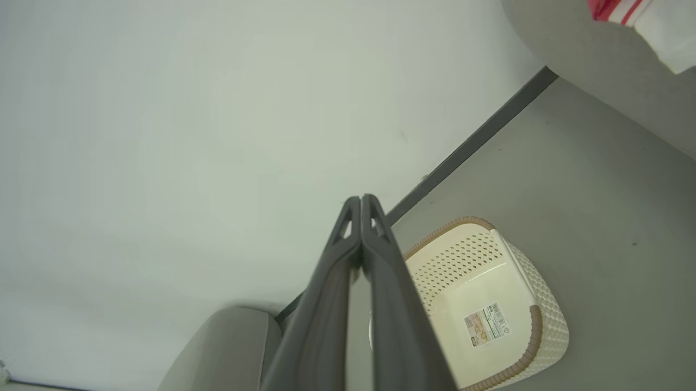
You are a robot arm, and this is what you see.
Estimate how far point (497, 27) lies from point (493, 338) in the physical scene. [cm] 54.3
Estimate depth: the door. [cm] not found
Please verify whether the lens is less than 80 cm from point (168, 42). yes
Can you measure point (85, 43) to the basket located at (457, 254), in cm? 75.0
